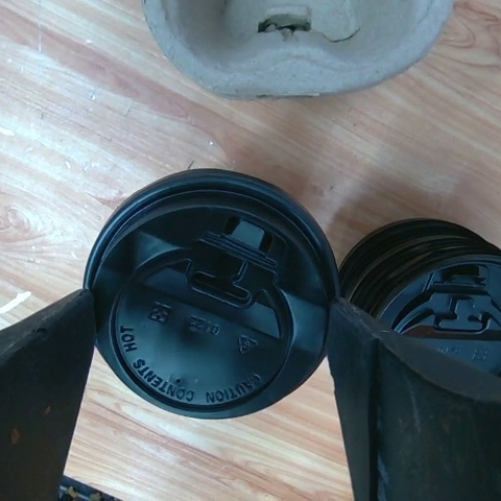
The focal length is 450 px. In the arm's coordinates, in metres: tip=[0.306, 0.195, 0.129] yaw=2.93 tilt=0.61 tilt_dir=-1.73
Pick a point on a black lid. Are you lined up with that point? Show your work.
Black lid: pixel (211, 277)
Spot straight below the gripper: (209, 302)
Error right in the picture ≈ 0.002 m
Error up in the picture ≈ 0.011 m
Picture right, in the arm's axes = (cos(yaw), sin(yaw)) = (cos(2.93), sin(2.93)) = (-0.978, 0.210)
Picture up, in the arm's axes = (-sin(yaw), cos(yaw)) = (-0.210, -0.978)
Move = error right × picture right + error up × picture up = 0.002 × (-0.978, 0.210) + 0.011 × (-0.210, -0.978) = (-0.004, -0.010) m
Target = tip + move = (0.306, 0.195) + (-0.004, -0.010) = (0.302, 0.185) m
Length of the move = √((-0.004)² + (-0.010)²) = 0.011 m
Lined up (within 0.02 m)? 0.011 < 0.02, so yes
